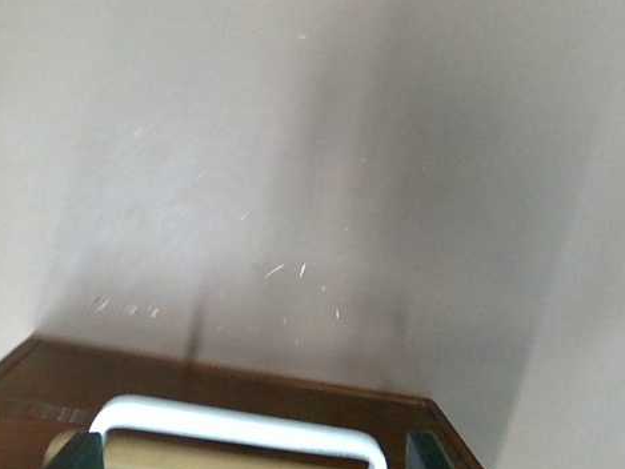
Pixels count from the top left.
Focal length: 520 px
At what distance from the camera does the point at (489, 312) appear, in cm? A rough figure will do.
44 cm
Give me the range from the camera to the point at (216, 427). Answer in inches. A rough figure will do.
11 in
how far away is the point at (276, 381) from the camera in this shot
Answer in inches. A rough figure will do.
16 in
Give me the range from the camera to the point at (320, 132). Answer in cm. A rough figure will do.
40 cm
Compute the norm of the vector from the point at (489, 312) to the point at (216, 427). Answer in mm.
266 mm
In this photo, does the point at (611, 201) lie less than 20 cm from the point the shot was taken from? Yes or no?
No
